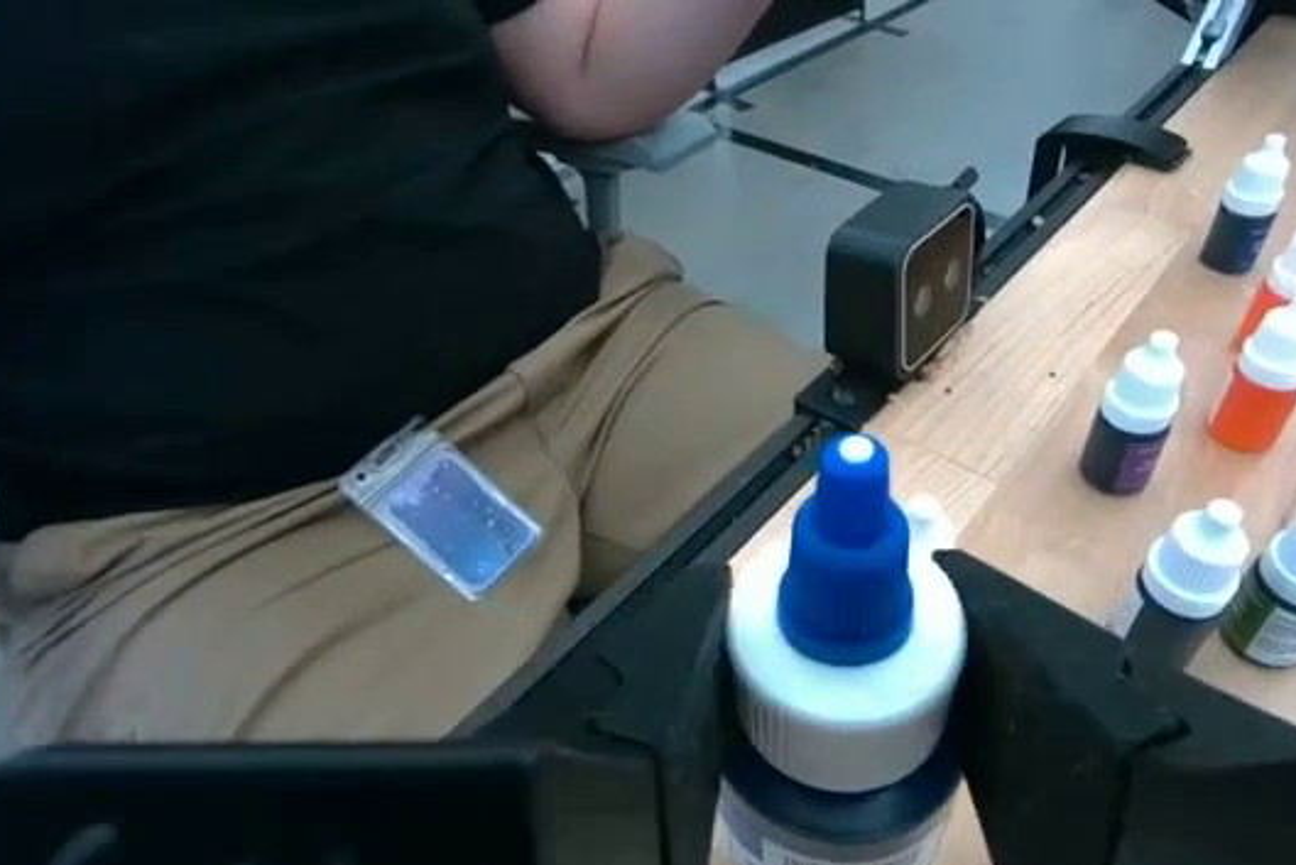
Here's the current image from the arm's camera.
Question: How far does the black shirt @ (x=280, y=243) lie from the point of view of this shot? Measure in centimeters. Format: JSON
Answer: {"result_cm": 44.6}

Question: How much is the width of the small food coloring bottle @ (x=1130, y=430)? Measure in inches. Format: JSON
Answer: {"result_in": 0.7}

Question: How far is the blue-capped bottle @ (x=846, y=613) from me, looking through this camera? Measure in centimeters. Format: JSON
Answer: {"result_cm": 8.2}

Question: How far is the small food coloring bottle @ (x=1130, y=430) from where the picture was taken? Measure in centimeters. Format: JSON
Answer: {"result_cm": 20.6}

